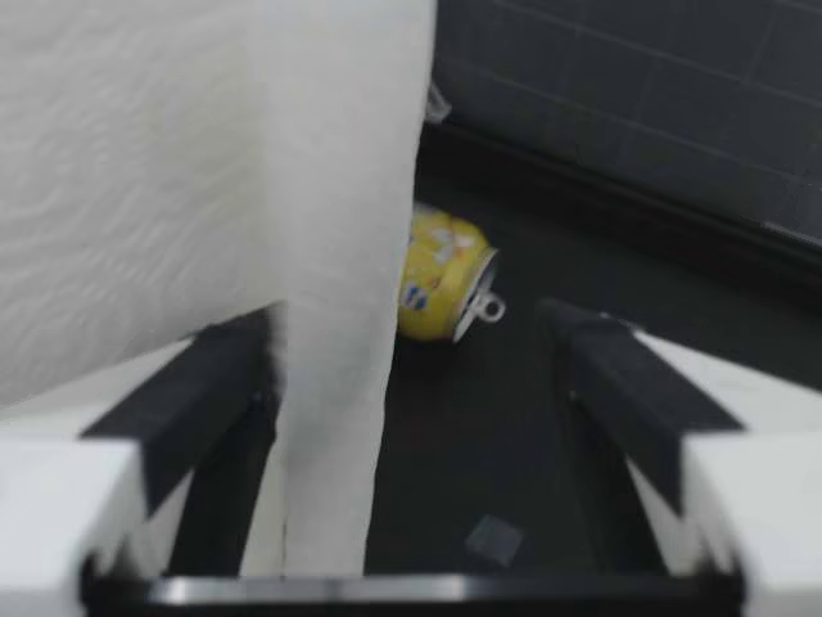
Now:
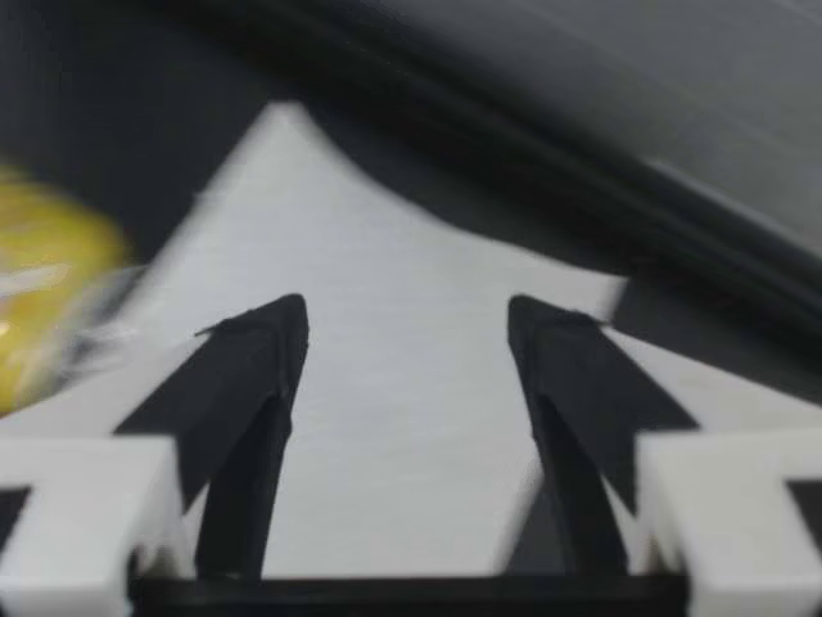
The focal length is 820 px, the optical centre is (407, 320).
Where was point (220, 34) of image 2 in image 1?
[468, 178]
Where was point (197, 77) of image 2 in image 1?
[461, 199]
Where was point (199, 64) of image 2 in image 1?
[461, 193]
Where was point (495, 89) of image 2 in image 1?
[641, 190]
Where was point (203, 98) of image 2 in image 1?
[468, 208]
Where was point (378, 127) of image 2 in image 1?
[574, 216]
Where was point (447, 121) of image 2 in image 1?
[616, 209]
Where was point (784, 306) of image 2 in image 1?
out of view
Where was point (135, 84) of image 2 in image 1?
[428, 204]
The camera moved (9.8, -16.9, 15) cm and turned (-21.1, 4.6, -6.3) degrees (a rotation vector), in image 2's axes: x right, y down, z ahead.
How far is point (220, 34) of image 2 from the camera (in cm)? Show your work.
In image 1: (468, 178)
Lens distortion: small
Corrected for the turn = (468, 178) rotated by (21.1, -4.6, 6.3) degrees = (441, -164)
Shift in x = 441 − 220 = 221 px
Pixels from centre = 441 − 407 = 34 px
Depth = (focal length × move right − pixels from centre × move ahead) ÷ shift = (820 × 9.8 − 34 × 15) ÷ 221 = (8036 − 510) ÷ 221 = 7526 ÷ 221 = 34.1 cm
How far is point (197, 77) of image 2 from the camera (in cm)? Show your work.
In image 1: (461, 199)
Lens distortion: small
Corrected for the turn = (461, 199) rotated by (21.1, -4.6, 6.3) degrees = (430, -138)
Shift in x = 430 − 197 = 233 px
Pixels from centre = 430 − 407 = 23 px
Depth = (focal length × move right − pixels from centre × move ahead) ÷ shift = (820 × 9.8 − 23 × 15) ÷ 233 = (8036 − 345) ÷ 233 = 7691 ÷ 233 = 33.0 cm
